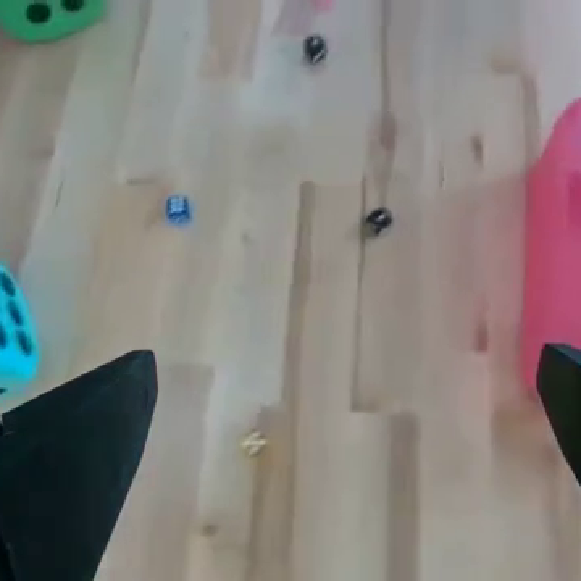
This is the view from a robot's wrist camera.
Of the two sideways gaps around the green die located at (52, 25), is the gap to the left border the larger one?
Answer:
no
In the camera view, which side of the green die located at (52, 25), right or left, faces toward the gripper?
Answer:
right
